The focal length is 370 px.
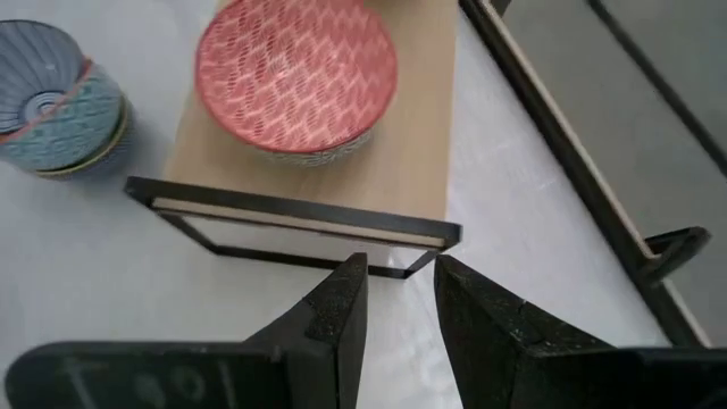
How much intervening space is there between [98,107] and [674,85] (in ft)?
7.356

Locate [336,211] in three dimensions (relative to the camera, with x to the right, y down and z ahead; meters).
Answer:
(-0.019, 0.003, 0.225)

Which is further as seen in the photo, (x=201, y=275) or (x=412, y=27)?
(x=201, y=275)

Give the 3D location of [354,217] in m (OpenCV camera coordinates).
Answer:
(-0.008, 0.007, 0.225)

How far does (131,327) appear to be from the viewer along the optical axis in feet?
1.182

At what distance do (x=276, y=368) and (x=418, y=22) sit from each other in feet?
1.079

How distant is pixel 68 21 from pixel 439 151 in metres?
0.500

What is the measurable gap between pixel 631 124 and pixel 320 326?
197.8 centimetres

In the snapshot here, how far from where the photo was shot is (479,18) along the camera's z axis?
1.679 feet

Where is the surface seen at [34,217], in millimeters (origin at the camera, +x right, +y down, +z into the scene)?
(-348, 11, 381)

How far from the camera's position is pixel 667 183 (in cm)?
154.5

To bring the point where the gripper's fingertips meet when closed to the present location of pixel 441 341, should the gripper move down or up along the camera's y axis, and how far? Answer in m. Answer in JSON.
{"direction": "down", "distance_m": 0.123}

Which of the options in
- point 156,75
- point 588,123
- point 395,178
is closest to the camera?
point 395,178

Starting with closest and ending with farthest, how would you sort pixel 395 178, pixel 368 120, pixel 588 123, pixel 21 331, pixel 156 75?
pixel 368 120, pixel 395 178, pixel 21 331, pixel 156 75, pixel 588 123

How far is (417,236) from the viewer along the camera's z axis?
0.783 feet

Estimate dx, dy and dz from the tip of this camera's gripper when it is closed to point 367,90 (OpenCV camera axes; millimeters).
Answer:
(-11, -88, 109)

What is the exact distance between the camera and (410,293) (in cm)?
40.0

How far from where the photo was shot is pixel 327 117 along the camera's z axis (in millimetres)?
215

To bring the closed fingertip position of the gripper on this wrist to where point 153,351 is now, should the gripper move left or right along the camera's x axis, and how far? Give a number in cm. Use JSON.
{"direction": "left", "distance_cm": 3.0}

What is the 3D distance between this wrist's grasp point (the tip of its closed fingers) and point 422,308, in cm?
30.5

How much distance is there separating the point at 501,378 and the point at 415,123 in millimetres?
237

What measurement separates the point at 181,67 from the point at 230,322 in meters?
0.311

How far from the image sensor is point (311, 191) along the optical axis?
25.8cm

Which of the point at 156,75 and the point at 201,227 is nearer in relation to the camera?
the point at 201,227

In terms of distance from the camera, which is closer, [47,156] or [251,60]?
[251,60]

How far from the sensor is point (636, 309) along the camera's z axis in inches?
16.55

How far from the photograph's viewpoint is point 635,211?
1487 mm
